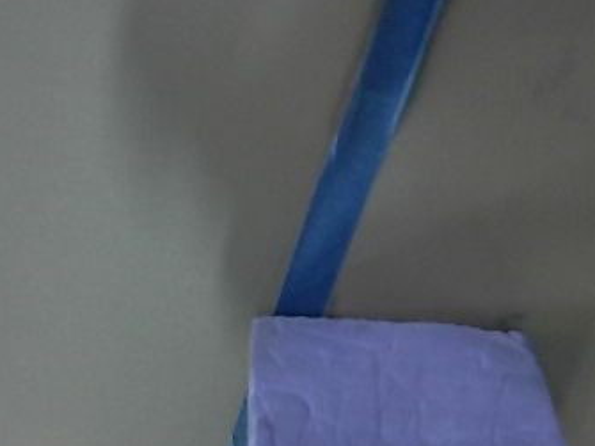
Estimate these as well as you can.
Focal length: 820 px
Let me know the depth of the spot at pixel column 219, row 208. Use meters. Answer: Roughly 0.161 m.
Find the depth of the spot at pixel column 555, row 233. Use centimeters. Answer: It's 16.1 cm away.
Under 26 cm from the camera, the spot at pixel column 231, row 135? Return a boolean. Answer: true
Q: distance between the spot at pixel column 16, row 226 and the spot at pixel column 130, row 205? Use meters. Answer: About 0.024 m apart.
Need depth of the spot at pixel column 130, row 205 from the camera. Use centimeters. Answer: Looks like 16.1 cm.
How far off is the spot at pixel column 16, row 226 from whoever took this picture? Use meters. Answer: I'd say 0.165 m.
